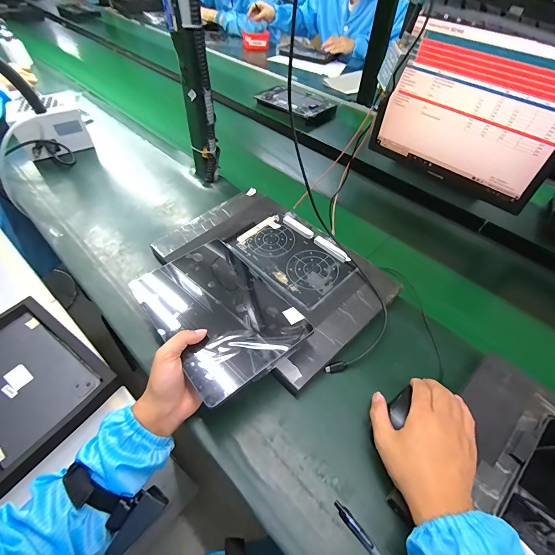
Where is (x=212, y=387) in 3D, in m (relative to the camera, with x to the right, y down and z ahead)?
(-0.078, 0.132, 0.382)

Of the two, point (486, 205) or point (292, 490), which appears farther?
point (486, 205)

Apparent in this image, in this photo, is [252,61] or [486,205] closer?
[486,205]

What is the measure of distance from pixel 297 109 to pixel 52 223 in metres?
0.79

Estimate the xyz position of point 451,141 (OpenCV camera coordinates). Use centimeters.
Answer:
(36.2, -28.2, 66.3)

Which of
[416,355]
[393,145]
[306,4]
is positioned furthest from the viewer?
[306,4]

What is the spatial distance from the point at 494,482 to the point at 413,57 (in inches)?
28.64

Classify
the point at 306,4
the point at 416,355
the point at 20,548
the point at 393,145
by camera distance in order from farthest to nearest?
the point at 306,4 > the point at 393,145 > the point at 416,355 > the point at 20,548

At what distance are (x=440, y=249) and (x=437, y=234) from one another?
40mm

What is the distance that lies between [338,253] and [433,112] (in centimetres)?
37.6

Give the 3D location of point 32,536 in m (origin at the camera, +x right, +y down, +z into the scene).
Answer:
(-0.250, 0.265, 0.326)

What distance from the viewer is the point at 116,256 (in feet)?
2.00

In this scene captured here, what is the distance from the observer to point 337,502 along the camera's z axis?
14.58 inches

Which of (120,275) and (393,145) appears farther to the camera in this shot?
(393,145)

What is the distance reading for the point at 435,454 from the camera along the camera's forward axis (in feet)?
1.10

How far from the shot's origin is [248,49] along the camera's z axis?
1.50 m

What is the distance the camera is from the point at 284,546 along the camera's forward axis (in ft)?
1.15

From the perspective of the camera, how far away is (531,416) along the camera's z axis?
409 millimetres

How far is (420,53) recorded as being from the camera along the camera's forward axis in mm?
627

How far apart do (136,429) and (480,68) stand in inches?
31.49

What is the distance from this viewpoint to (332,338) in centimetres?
48.0

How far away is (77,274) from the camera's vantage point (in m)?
0.58

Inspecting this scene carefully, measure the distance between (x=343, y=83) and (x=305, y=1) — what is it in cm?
55.7
